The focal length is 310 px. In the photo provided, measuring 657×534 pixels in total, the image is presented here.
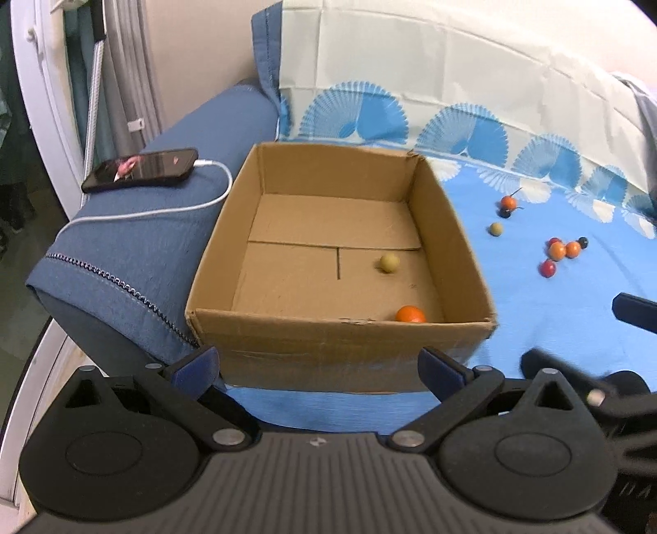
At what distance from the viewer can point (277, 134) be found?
26.39 inches

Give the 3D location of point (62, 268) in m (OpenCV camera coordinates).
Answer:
(-0.254, -0.006, 0.221)

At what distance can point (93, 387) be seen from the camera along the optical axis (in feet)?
0.235

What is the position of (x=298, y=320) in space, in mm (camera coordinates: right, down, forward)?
(-18, 36, 242)

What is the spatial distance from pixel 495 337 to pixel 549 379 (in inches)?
13.90

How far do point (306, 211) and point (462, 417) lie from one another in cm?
46.9

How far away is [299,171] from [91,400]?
1.594ft

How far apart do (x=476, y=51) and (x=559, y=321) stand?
0.654 meters

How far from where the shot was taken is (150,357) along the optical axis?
0.801ft

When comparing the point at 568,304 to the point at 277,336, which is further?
the point at 568,304

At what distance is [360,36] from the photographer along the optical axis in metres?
0.560

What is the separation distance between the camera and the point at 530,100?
0.583 metres

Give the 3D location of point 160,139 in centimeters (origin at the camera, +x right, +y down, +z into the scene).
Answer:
(-26.8, -22.6, 42.5)

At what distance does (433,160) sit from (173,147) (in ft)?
1.969

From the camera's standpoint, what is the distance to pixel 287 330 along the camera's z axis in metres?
0.249

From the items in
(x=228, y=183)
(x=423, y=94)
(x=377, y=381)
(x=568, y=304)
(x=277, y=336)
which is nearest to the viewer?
(x=277, y=336)

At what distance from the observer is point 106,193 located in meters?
0.303

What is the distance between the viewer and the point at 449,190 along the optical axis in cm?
62.0

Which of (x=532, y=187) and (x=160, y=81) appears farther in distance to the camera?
(x=160, y=81)

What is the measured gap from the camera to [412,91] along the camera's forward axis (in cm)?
62.8

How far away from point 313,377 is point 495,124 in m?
0.770

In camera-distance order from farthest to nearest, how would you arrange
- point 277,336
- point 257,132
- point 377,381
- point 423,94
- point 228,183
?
point 423,94 > point 257,132 > point 228,183 > point 377,381 > point 277,336

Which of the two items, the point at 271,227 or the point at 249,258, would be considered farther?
the point at 271,227
